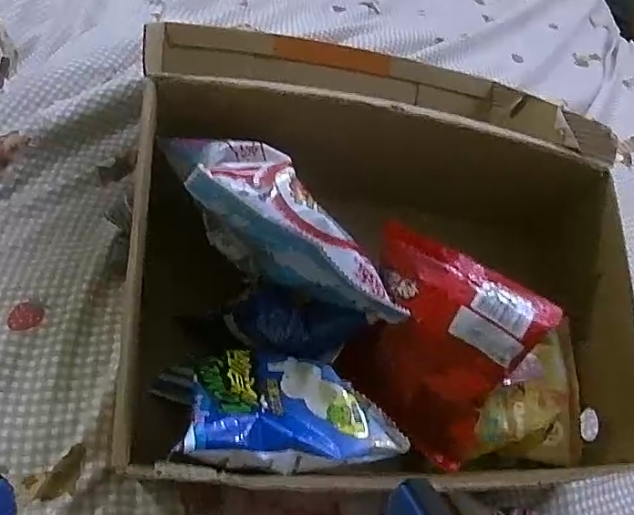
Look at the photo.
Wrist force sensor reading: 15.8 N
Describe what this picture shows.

An open cardboard box holding several colorful shiny packets sits on a pale checked cloth with printed patterns.

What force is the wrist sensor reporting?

The wrist sensor is reporting 15.8 N.

Which is the far one, the red bag located at [460, 334] or the white-and-blue bag located at [277, 224]?

The red bag

From the camera, how far is the blue bag located at [277, 416]?

About 239 mm

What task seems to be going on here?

Snack packets seem to be getting put into or taken out of a container.

What's the range from the camera to the spot at [169, 108]?

About 268 mm

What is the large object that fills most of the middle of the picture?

An open cardboard box

How distant is the blue bag located at [277, 416] from the white-and-blue bag located at [277, 224]?

About 83 mm

